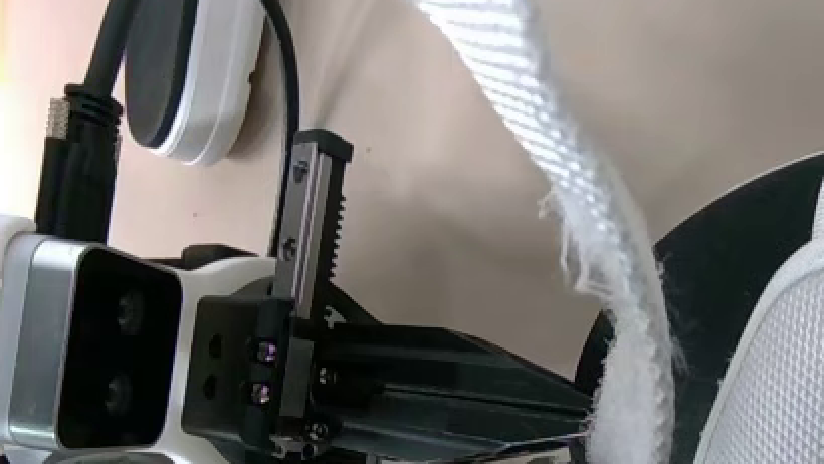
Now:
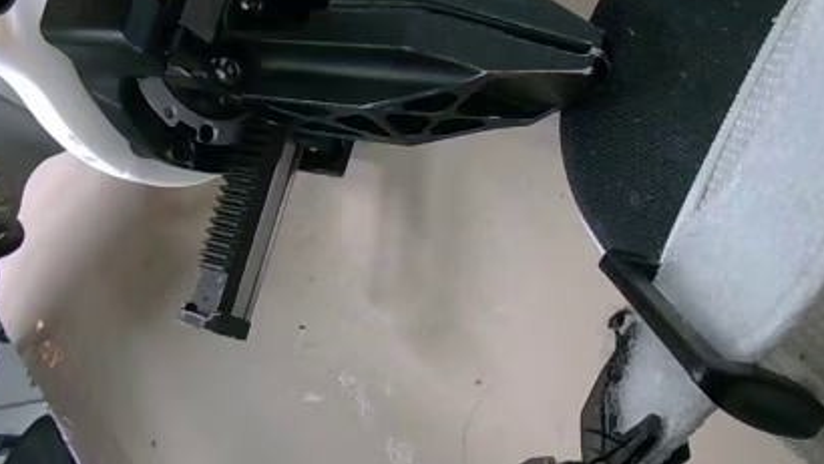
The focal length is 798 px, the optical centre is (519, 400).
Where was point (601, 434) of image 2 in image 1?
on the gripper
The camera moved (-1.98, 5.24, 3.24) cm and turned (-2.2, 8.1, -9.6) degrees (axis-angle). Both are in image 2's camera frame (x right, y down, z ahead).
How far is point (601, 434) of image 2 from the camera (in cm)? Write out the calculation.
Match in image 1: it moves with the camera, so can't triangulate
Depth by eye ≈ 8.8 cm
